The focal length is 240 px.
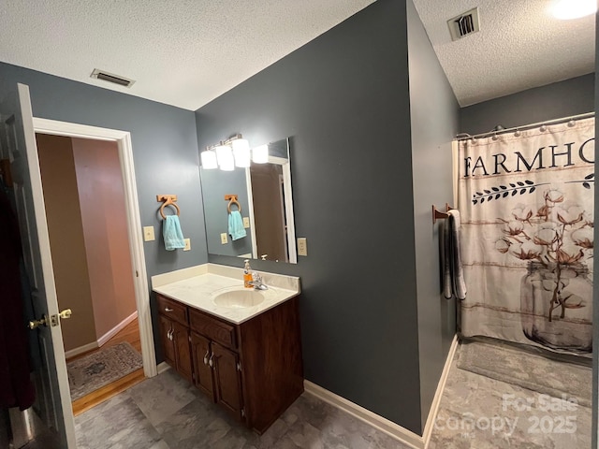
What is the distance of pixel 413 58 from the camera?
48.1 inches

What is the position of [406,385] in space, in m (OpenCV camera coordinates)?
(0.59, 0.89, 1.35)

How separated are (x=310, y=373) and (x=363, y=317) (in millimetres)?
691

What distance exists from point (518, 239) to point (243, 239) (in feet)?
7.94

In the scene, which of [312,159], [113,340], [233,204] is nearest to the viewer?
[312,159]

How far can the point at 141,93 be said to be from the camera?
6.57 ft

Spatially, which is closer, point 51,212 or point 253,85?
point 253,85

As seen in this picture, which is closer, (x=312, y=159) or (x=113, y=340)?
(x=312, y=159)

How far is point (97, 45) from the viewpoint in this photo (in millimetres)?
1425

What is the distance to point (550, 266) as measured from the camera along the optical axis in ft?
6.79

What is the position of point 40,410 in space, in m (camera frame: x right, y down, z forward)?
(-1.46, 1.05, 1.38)

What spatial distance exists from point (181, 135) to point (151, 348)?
6.32 ft

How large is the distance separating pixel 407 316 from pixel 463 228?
153 centimetres

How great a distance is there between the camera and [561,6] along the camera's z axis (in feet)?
4.30

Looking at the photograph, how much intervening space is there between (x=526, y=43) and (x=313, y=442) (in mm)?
2863

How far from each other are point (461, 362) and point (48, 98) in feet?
12.2

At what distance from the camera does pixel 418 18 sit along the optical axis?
1.33 meters

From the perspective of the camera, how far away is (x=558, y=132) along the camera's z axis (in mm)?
1945

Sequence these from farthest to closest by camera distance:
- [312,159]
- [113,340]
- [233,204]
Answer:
1. [113,340]
2. [233,204]
3. [312,159]

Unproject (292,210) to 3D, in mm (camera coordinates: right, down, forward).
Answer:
(-50, -103, 1728)

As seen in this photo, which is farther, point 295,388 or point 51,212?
point 51,212

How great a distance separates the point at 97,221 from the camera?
2.85 meters

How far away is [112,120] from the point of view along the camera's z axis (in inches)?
75.7
